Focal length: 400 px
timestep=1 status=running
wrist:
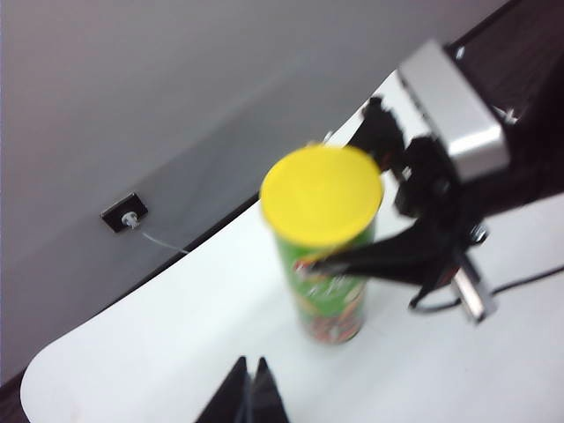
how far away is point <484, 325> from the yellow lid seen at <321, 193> Roughly 33.1 cm in a straight line.
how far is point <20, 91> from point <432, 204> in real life 61.9 cm
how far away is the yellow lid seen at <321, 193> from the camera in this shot The yellow lid seen at <321, 193> sits about 23.6 cm away.
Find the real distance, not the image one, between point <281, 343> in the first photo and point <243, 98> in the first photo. About 62.7 cm, straight-line.
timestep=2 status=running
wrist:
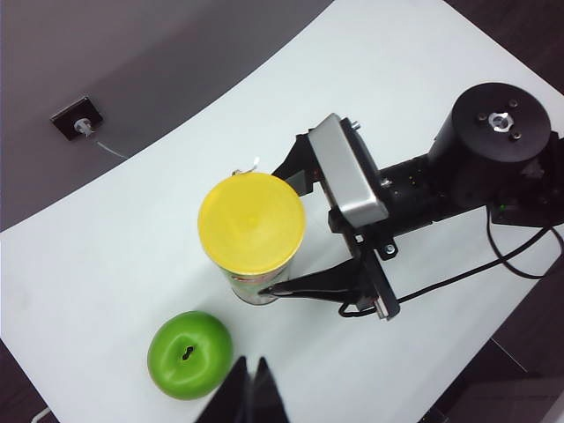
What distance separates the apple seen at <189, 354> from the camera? It's about 37.1 cm away.
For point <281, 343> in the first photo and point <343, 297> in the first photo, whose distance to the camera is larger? That would be point <281, 343> in the first photo.
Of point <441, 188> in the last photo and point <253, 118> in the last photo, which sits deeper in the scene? Point <253, 118> in the last photo is further away.
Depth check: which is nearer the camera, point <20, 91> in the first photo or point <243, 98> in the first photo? Point <20, 91> in the first photo is closer to the camera.
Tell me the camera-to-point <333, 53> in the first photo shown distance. Point <333, 53> in the first photo shown sits about 103.1 cm away.
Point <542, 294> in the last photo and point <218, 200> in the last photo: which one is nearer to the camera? Going with point <218, 200> in the last photo.
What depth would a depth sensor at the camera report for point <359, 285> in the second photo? Close to 28.5 cm.
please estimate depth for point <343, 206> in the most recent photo About 23.6 cm from the camera.
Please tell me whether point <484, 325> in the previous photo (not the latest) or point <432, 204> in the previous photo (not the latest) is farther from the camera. The more distant is point <484, 325> in the previous photo (not the latest).
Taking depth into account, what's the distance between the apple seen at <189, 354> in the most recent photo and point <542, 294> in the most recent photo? About 115.0 cm.
